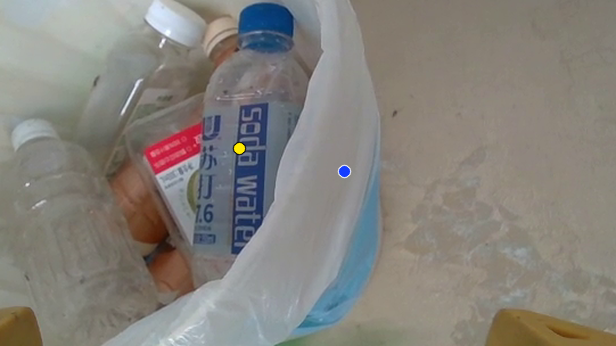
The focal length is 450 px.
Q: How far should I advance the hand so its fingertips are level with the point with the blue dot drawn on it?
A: ~6.8 cm
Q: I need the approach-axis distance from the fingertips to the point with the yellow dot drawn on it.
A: ~13.4 cm
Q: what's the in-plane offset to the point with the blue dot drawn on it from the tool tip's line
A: right 2.8 cm, up 0.2 cm
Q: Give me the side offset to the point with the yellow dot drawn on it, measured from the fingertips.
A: left 1.2 cm
